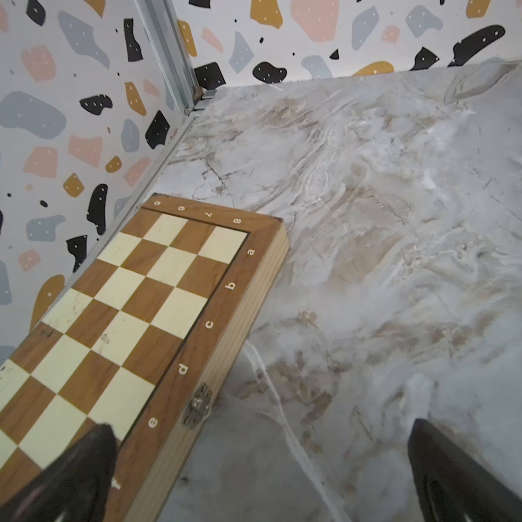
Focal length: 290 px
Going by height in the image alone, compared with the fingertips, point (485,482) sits lower.
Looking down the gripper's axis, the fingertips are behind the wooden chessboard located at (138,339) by 7 cm.
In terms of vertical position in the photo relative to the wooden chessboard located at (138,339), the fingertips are further down.
